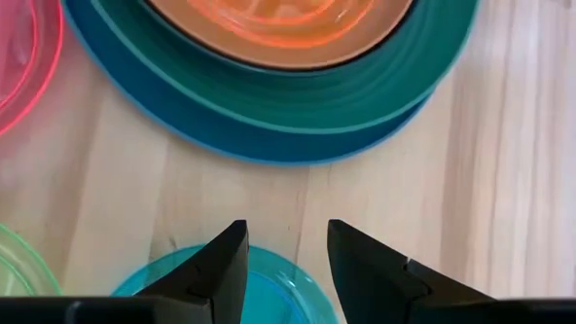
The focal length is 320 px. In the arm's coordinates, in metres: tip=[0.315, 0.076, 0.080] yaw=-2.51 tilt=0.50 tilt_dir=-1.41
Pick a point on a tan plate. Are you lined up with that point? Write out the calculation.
Tan plate: at (308, 38)
Where the gripper would land: (244, 218)
Gap right in the picture ≈ 0.029 m
Gap up in the picture ≈ 0.102 m
Picture right, in the arm's axes = (cos(yaw), sin(yaw)) = (cos(-2.51), sin(-2.51)) = (-0.807, -0.590)
Picture up, in the arm's axes = (-sin(yaw), cos(yaw)) = (0.590, -0.807)
Move = gap right × picture right + gap up × picture up = 0.029 × (-0.807, -0.590) + 0.102 × (0.590, -0.807) = (0.037, -0.099) m
Target = tip + move = (0.315, 0.076) + (0.037, -0.099) = (0.352, -0.023) m
Distance to move = √(0.037² + (-0.099)²) = 0.106 m
Lined up (within 0.02 m)? 0.106 ≥ 0.02, so no
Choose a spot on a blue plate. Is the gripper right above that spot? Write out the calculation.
Blue plate: at (252, 144)
Where the gripper would land: (244, 218)
Gap right in the picture ≈ 0.000 m
Gap up in the picture ≈ 0.043 m
Picture right, in the arm's axes = (cos(yaw), sin(yaw)) = (cos(-2.51), sin(-2.51)) = (-0.807, -0.590)
Picture up, in the arm's axes = (-sin(yaw), cos(yaw)) = (0.590, -0.807)
Move = gap right × picture right + gap up × picture up = 0.000 × (-0.807, -0.590) + 0.043 × (0.590, -0.807) = (0.025, -0.035) m
Target = tip + move = (0.315, 0.076) + (0.025, -0.035) = (0.340, 0.041) m
Distance to move = √(0.025² + (-0.035)²) = 0.043 m
Lined up (within 0.02 m)? 0.043 ≥ 0.02, so no
